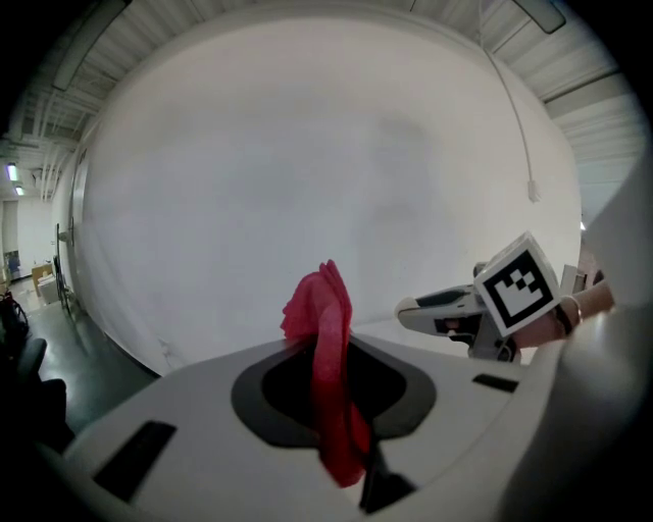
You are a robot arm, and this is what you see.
Need to know the nearer one: the surface at (421, 154) or the cloth @ (329, 358).
A) the surface at (421, 154)
B) the cloth @ (329, 358)
B
What's the camera's distance to the surface at (310, 324)?
A) 2.2 inches
B) 4.0 inches
C) 7.3 inches
D) 13.3 inches
B
What's the camera depth reading for the surface at (294, 134)?
A) 7.2 inches
B) 27.4 inches
C) 14.0 inches
C
